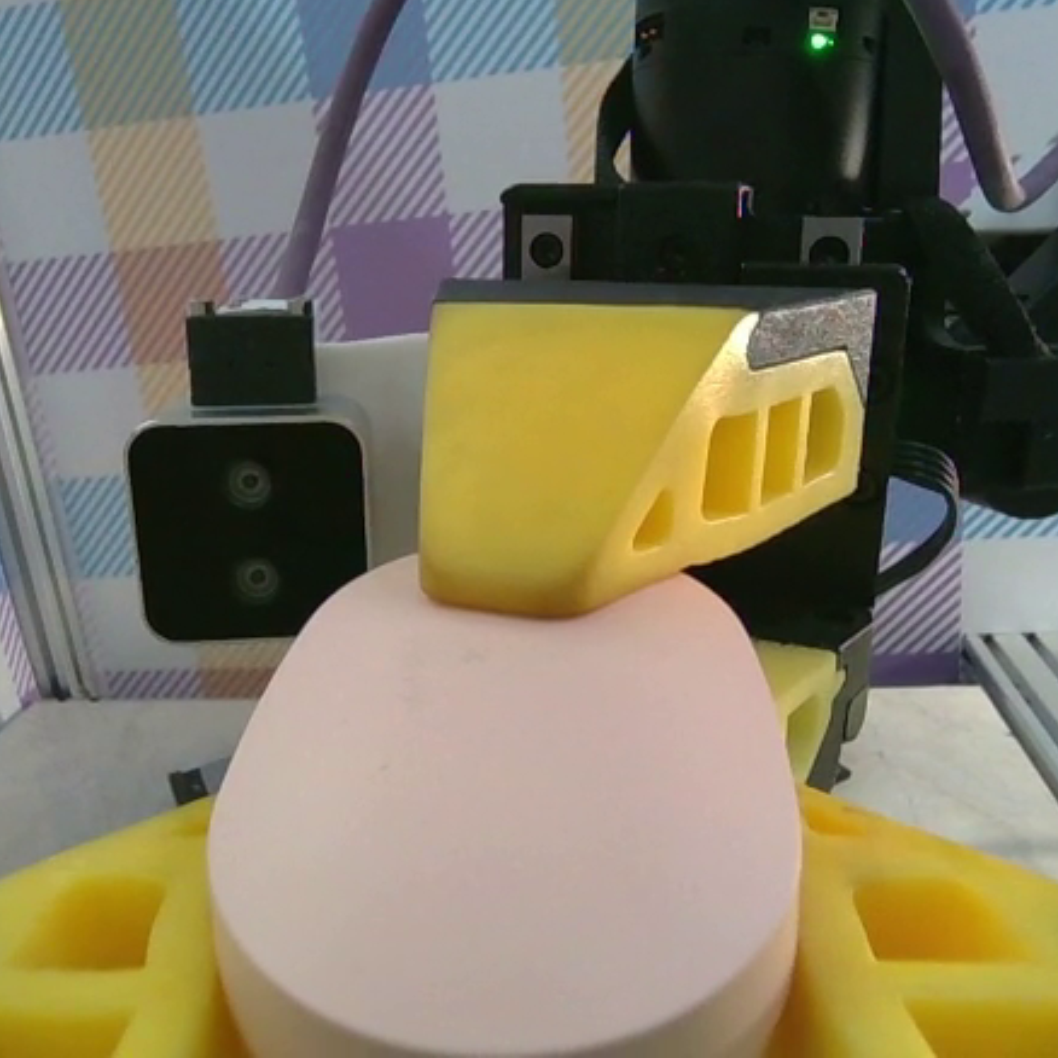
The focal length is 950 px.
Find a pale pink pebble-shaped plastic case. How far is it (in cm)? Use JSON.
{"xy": [501, 834], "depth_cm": 5.9}
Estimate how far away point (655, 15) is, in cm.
20.9
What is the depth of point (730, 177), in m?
0.20
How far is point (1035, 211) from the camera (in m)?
0.25
